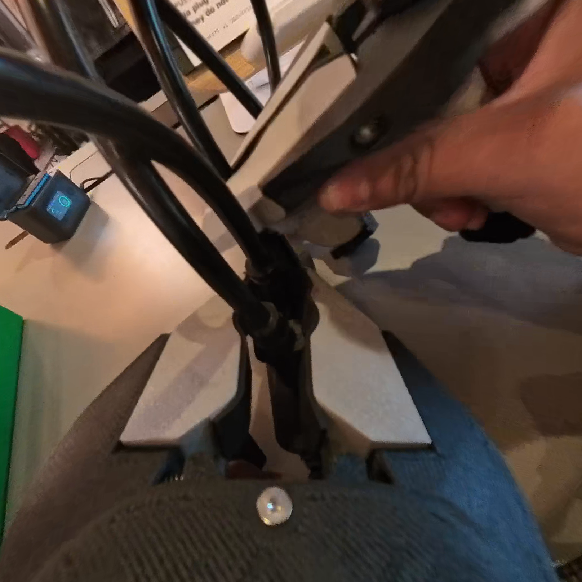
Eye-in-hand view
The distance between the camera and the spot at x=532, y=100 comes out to 0.078 meters.
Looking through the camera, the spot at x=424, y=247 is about 0.189 meters away.
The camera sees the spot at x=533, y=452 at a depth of 0.123 meters.
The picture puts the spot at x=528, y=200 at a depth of 0.089 meters.
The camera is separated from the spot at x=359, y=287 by 0.189 meters.
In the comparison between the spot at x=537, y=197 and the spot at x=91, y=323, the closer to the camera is the spot at x=537, y=197.
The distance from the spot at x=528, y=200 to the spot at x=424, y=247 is 0.101 meters.
